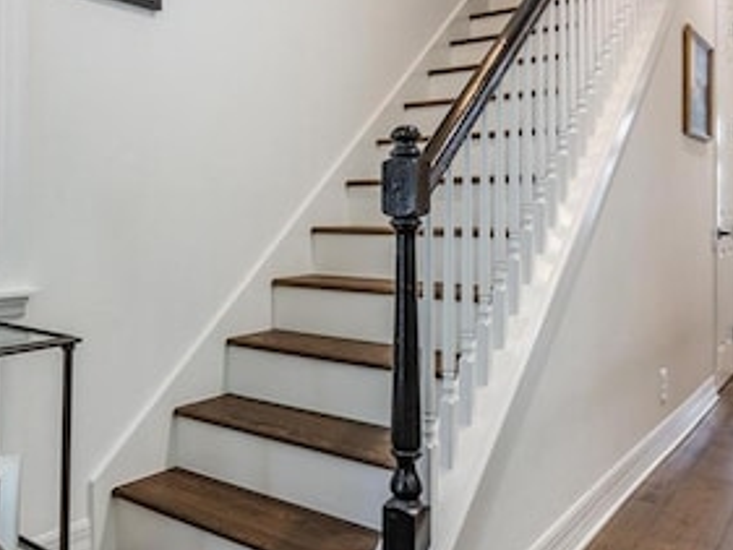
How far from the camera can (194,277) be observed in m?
2.42

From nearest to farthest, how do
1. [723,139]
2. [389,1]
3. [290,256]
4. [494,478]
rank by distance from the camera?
[494,478]
[290,256]
[389,1]
[723,139]

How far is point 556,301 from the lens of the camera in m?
2.30

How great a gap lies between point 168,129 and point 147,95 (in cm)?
13

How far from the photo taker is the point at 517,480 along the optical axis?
213 centimetres

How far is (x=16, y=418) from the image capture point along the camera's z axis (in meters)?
1.92

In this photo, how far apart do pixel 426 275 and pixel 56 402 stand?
106 cm

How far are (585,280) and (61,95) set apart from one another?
1680 millimetres

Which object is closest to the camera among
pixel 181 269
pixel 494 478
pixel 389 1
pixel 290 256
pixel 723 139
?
pixel 494 478

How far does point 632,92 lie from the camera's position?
3015 mm

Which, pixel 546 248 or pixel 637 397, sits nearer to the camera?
pixel 546 248

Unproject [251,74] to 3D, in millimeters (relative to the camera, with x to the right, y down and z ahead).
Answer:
(-399, -690, 2604)

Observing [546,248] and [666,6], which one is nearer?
[546,248]

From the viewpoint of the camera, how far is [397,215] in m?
1.65

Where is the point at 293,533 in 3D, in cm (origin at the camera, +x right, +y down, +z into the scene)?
(-19, 64, 197)

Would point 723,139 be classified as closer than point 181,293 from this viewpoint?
No

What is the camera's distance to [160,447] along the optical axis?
232 centimetres

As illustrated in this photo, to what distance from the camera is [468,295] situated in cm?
199

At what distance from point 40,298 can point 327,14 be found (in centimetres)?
165

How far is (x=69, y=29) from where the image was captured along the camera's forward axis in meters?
1.96

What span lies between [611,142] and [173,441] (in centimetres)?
175

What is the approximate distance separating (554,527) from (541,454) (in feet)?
0.80

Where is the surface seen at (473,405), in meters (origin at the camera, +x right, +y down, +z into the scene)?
(0.25, 0.32, 2.02)
